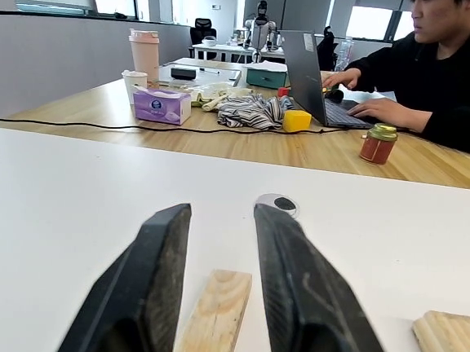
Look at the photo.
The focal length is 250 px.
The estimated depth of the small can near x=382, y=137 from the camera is 463 mm.
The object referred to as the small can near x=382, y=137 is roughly 75 mm long.
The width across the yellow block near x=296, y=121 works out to 63 mm.
